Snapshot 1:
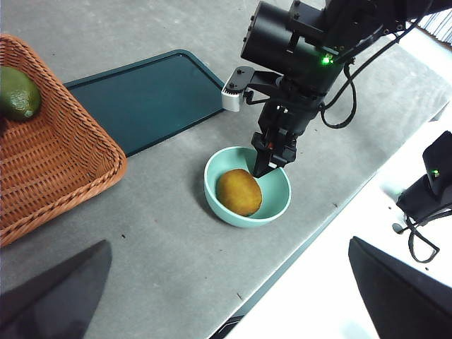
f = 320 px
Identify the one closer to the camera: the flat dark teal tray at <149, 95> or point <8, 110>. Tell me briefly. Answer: Point <8, 110> is closer.
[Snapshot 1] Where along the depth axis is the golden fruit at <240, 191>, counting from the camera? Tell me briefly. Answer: That's 0.421 m.
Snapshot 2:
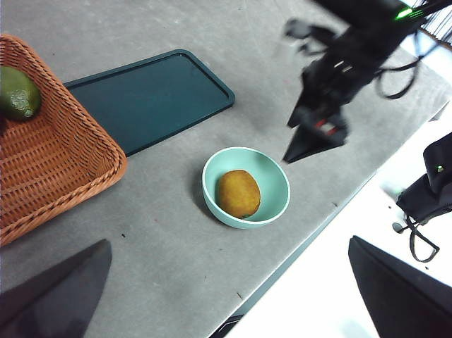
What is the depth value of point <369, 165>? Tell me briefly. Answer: 0.590 m from the camera.
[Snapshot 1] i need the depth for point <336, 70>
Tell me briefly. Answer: 0.338 m, roughly.
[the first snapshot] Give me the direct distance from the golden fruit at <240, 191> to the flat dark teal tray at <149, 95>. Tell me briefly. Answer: roughly 0.244 m
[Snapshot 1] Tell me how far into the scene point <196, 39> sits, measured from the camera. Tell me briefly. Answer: Roughly 0.674 m from the viewpoint.
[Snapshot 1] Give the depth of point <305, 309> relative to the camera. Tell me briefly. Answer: That's 0.403 m.
